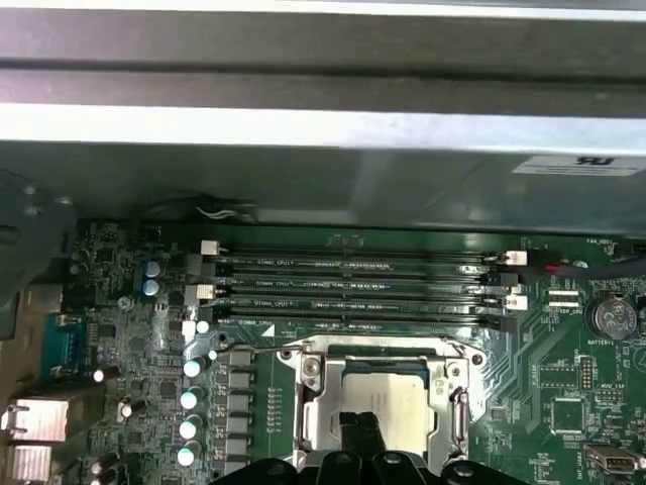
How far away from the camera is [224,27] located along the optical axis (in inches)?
2.06

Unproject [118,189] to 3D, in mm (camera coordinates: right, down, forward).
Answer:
(-75, -21, 145)

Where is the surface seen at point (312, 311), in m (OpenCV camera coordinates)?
(-0.006, 0.032, 0.198)

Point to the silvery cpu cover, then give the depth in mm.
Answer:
(314,397), 189 mm

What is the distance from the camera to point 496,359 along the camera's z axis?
19.6 cm

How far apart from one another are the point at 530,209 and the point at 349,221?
78 mm

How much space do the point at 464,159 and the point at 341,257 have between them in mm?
112

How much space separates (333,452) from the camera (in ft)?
0.357

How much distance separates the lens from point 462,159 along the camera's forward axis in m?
0.093

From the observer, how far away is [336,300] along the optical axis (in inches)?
7.78

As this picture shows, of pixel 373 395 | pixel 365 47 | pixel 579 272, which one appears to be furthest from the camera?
pixel 373 395

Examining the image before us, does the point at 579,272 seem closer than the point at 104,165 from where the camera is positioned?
No

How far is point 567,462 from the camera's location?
7.56 inches

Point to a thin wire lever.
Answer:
(460,411)

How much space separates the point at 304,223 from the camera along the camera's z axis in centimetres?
20.0

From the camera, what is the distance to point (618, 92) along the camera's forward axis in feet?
0.176

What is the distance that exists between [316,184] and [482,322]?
118mm

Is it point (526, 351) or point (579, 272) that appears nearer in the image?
point (579, 272)

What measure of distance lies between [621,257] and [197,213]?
0.696 feet
